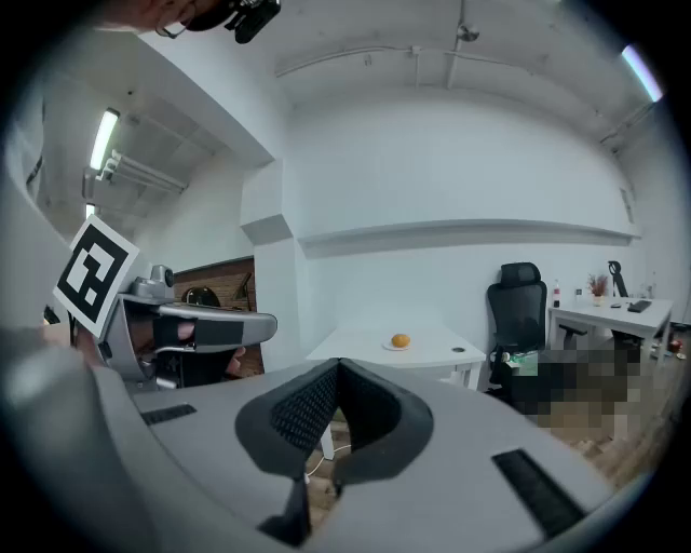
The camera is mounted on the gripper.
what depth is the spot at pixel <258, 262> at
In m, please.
about 1.239 meters
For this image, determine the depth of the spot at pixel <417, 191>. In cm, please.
about 100.2 centimeters
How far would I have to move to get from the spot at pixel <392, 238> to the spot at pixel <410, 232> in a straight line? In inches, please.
about 5.7 inches
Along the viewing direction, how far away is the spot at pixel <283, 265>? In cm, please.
about 118.2 centimeters
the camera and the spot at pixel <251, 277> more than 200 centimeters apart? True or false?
false
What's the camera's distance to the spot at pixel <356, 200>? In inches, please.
about 43.1 inches
